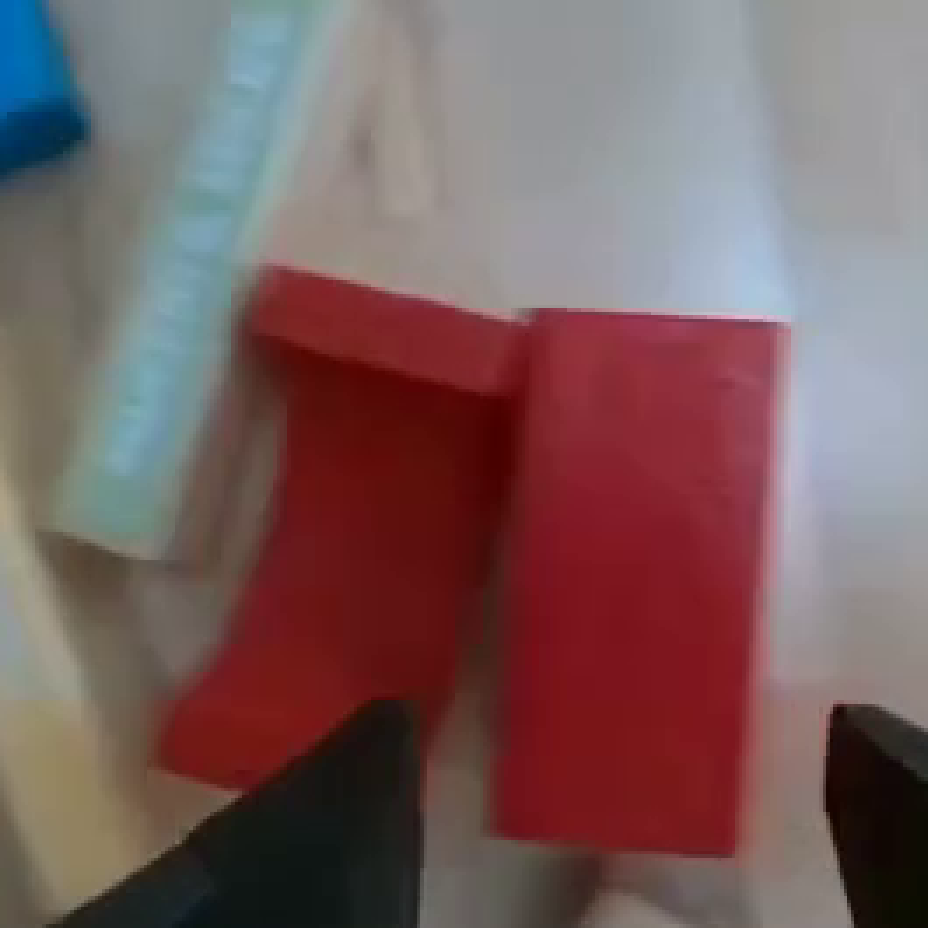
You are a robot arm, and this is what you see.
**If you stood in front of the camera looking at it, would the red block seen at (x=646, y=425) be on your left?**
yes

**Is the red block seen at (x=646, y=425) lost if only the right half of the frame is kept?**
no

